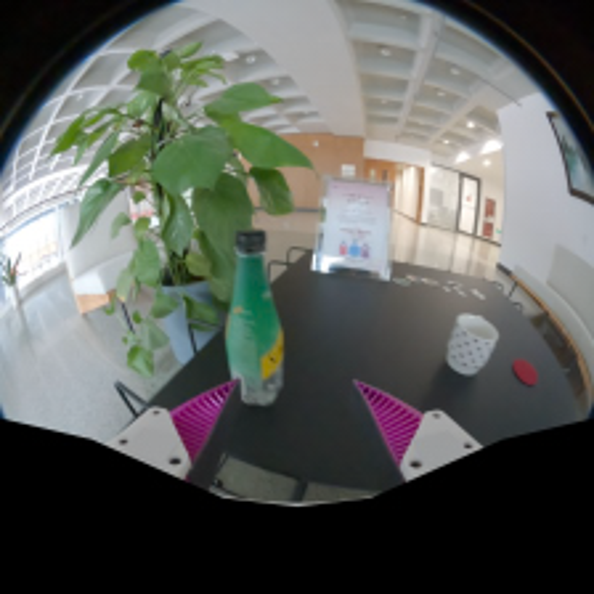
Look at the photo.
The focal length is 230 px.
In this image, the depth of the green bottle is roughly 22 cm.
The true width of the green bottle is 5 cm.
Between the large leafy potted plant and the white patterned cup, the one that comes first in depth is the white patterned cup.
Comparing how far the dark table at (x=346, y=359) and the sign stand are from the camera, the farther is the sign stand.
